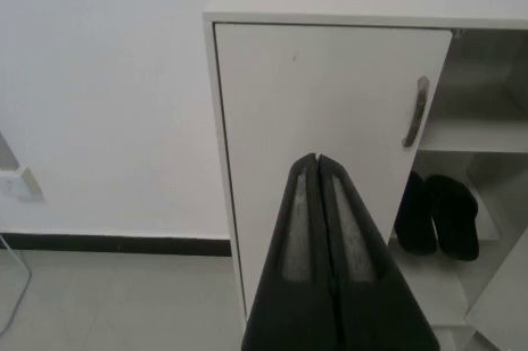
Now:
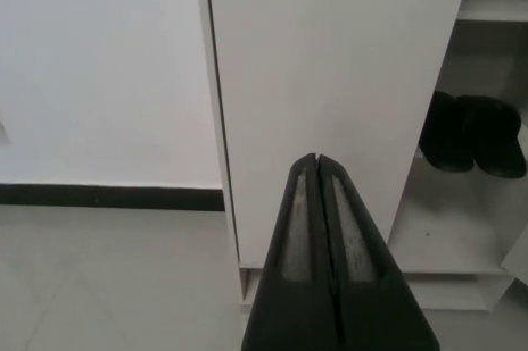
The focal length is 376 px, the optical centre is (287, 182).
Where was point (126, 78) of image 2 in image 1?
[149, 156]
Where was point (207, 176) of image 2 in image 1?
[215, 227]
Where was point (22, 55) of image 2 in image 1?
[61, 138]
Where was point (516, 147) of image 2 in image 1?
[472, 229]
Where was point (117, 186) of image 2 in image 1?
[138, 236]
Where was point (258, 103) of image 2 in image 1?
[264, 218]
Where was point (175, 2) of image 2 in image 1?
[193, 102]
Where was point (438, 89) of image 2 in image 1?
[414, 166]
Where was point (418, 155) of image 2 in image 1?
[393, 235]
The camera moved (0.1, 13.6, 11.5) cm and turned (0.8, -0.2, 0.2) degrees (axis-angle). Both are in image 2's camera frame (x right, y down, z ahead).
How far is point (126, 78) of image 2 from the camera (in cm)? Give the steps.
In image 1: (149, 156)
Lens distortion: small
Corrected for the turn = (149, 156) rotated by (-0.8, 0.2, -0.2) degrees = (151, 162)
Parallax in y = 162 - 78 = 84 px
Pixels from centre = 162 - 182 = -20 px
Depth = (focal length × move down - pixels from centre × move ahead) / parallax = (376 × 13.6 - (-20) × 11.5) / 84 = (5113.6 - (-230)) / 84 = 5343.6 / 84 = 63.6 cm
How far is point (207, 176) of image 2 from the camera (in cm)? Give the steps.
In image 1: (215, 227)
Lens distortion: small
Corrected for the turn = (215, 227) rotated by (-0.8, 0.2, -0.2) degrees = (216, 233)
Parallax in y = 233 - 176 = 57 px
Pixels from centre = 233 - 182 = 51 px
Depth = (focal length × move down - pixels from centre × move ahead) / parallax = (376 × 13.6 - 51 × 11.5) / 57 = (5113.6 - 586.5) / 57 = 4527.1 / 57 = 79.4 cm
